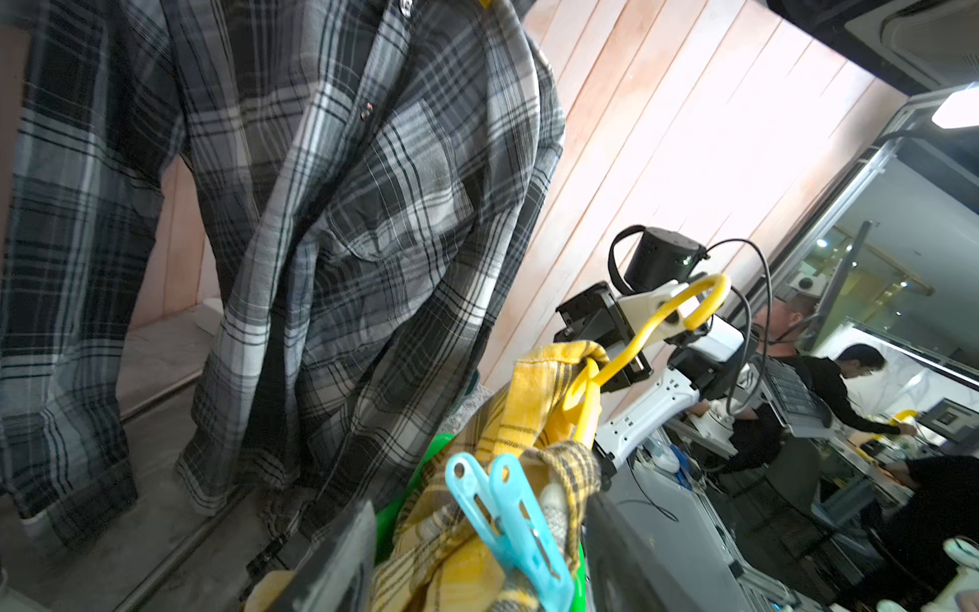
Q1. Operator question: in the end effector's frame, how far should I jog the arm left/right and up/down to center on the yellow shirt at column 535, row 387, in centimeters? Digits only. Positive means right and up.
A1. 4.0, -7.1

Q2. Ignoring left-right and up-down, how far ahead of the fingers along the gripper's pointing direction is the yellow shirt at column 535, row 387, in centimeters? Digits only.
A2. 14.0

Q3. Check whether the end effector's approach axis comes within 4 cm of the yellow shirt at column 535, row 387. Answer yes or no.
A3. no

